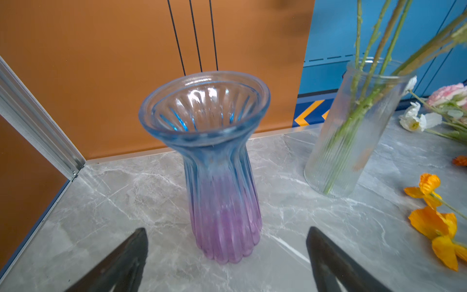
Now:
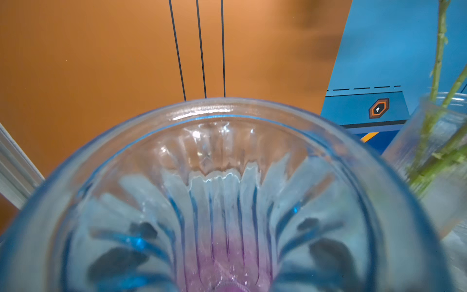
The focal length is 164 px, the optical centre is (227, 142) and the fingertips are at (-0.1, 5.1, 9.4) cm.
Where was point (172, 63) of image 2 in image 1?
[171, 48]
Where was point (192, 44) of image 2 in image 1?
[188, 31]
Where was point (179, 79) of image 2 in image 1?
[179, 60]
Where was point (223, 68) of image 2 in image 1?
[214, 48]
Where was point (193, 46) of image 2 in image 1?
[189, 32]
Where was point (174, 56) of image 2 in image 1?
[174, 43]
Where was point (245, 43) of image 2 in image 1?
[231, 26]
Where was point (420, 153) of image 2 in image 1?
[351, 103]
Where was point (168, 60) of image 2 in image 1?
[168, 46]
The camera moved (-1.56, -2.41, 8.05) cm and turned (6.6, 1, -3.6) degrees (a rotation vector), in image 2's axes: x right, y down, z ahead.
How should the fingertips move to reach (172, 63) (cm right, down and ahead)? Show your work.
Match in image 1: (171, 48)
Lens distortion: small
With the camera's turn undone = (171, 48) rotated by (-6.6, -1, 3.6) degrees = (176, 68)
Parallax in y = 68 − 63 = 5 px, too small to triangulate
Depth ≈ 26.8 cm
Right of the camera ≈ -9.1 cm
Down from the camera ≈ -12.2 cm
Offset = (right, down, depth) − fingertips = (-9.1, -12.2, 26.8) − (-0.1, 5.1, 9.4) = (-9.0, -17.3, 17.4) cm
Between the fingers? no
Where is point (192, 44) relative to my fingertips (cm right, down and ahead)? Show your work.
Match in image 1: (188, 31)
Lens distortion: small, but non-square pixels can throw off triangulation
Depth ≈ 25.8 cm
Right of the camera ≈ -5.5 cm
Down from the camera ≈ -14.5 cm
Offset = (right, down, depth) − fingertips = (-5.5, -14.5, 25.8) − (-0.1, 5.1, 9.4) = (-5.4, -19.6, 16.4) cm
Between the fingers? no
